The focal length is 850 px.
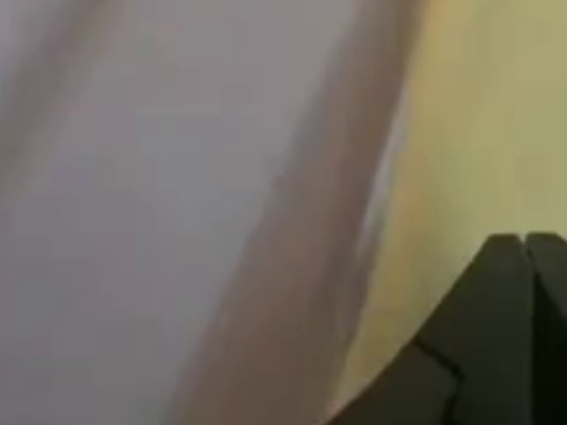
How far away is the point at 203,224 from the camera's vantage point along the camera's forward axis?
0.406 feet

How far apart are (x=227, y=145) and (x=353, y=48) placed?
23 mm

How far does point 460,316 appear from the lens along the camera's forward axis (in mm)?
79

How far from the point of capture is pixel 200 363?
12.2 cm

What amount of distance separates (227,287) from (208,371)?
11 millimetres

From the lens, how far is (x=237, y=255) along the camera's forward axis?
124 millimetres

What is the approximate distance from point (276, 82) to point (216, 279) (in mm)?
29

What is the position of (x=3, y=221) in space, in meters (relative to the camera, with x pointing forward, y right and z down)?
(0.125, -0.037, 0.001)

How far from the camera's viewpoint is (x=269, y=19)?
0.413ft

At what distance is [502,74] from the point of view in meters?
0.125

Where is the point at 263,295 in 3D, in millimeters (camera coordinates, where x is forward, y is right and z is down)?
(123, -2, 11)

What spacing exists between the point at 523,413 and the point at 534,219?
6.4 cm

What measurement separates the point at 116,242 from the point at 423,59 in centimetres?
5.1

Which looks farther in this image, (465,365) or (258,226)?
(258,226)

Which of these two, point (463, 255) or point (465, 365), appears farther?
point (463, 255)

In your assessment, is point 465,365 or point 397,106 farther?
point 397,106

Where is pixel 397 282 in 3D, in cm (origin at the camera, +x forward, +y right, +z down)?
(12.3, 1.7, 1.0)

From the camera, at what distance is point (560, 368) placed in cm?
8.0

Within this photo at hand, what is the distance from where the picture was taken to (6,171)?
0.125m

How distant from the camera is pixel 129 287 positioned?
0.123 meters

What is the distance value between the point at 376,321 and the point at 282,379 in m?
0.015
